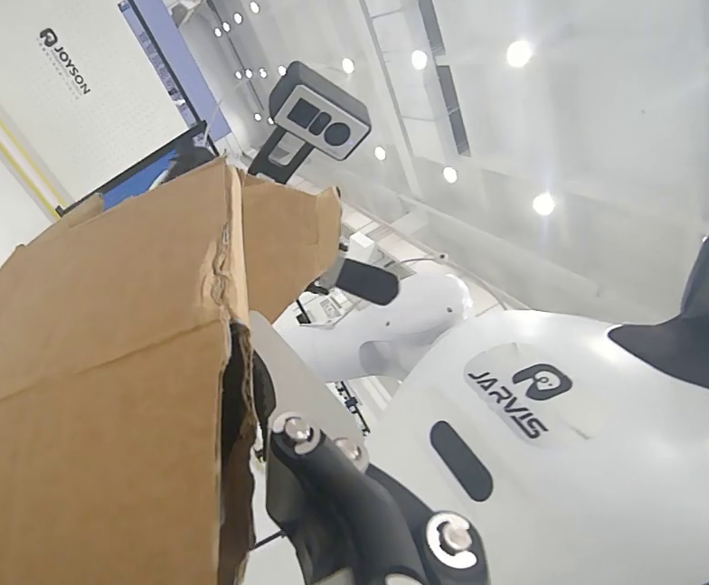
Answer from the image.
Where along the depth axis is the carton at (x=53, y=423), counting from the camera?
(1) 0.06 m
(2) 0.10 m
(1)

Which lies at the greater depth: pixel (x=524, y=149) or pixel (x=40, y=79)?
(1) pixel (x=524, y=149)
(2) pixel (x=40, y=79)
(1)

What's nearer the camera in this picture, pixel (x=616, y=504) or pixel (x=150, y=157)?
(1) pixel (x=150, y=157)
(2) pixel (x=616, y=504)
(2)

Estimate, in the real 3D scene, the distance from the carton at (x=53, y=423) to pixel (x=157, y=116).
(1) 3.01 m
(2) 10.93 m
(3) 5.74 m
(1)

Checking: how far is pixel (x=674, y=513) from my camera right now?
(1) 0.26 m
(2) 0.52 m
(1)

